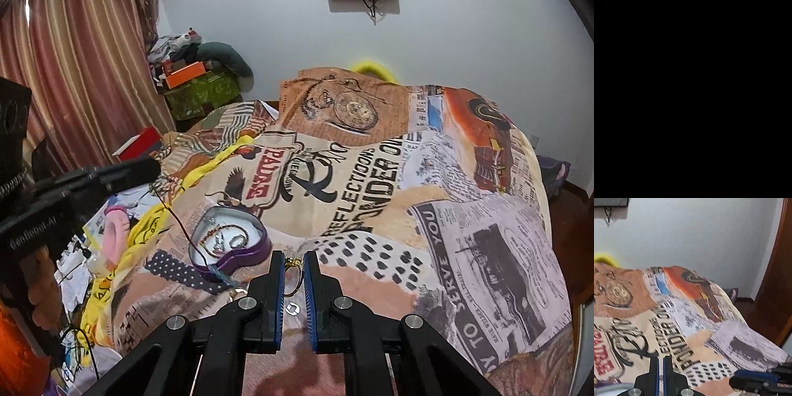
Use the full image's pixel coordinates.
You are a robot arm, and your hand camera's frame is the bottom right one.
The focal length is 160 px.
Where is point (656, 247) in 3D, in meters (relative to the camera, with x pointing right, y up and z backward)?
(-0.333, 0.482, -1.459)

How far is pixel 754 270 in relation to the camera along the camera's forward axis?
220.5cm

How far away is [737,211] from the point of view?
64.59 inches

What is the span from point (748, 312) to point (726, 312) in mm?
1601

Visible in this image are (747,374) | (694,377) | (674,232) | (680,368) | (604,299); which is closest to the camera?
(747,374)

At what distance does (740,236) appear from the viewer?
182.2 cm

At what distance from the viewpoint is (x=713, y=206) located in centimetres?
149.6

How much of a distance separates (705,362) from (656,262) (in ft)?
4.486

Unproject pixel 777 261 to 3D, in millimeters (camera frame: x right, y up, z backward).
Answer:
(1182, 517, -1977)

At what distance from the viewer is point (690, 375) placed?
0.907 feet

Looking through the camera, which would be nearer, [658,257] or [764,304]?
[658,257]

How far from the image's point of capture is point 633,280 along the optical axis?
2.514 ft

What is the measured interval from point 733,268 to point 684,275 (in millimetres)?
1291

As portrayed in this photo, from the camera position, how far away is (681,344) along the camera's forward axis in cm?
38.8

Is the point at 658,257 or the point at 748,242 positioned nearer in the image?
the point at 658,257

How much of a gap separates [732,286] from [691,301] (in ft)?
5.017

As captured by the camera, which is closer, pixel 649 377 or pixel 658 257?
pixel 649 377

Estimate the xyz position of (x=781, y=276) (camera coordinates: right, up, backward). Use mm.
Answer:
(1205, 303, -1921)

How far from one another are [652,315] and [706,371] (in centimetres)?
25.6

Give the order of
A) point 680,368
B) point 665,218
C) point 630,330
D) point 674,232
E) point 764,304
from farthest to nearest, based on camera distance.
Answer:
point 764,304 → point 674,232 → point 665,218 → point 630,330 → point 680,368

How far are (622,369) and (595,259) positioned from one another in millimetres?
1282

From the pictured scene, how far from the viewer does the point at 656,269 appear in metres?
0.923

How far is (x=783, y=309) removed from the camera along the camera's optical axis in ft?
6.165
